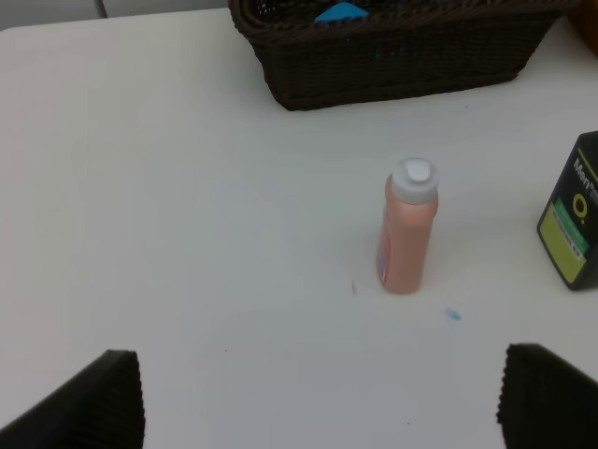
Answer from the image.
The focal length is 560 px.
1. the 3d offset from hand to the dark basket at (414, 47) in hand frame
right 9.8 centimetres, up 2.4 centimetres, forward 43.3 centimetres
2. Looking down from my wrist, is the pink bottle off to my left? Write 1 for yes and 0 for no.
0
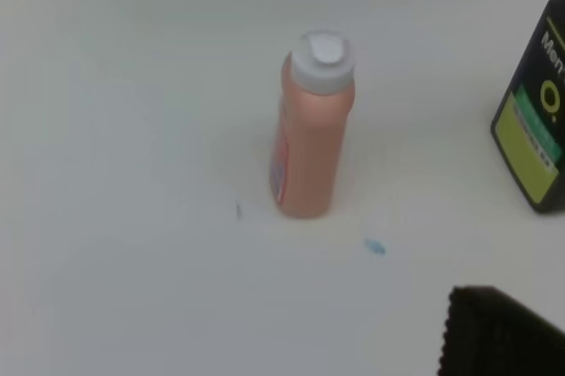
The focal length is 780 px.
3. Looking down from my wrist, is the pink bottle off to my left? Write 1 for yes and 0 for no.
0
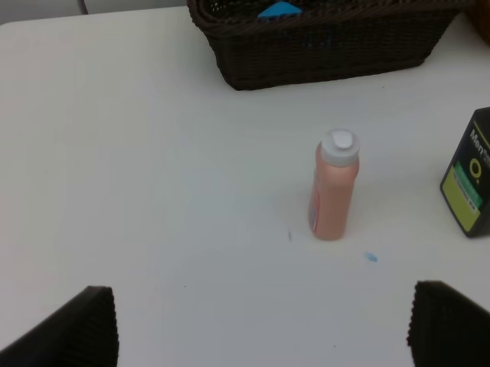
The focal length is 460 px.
4. Looking down from my wrist, is the dark basket at (339, 38) off to my left? Write 1 for yes and 0 for no.
0
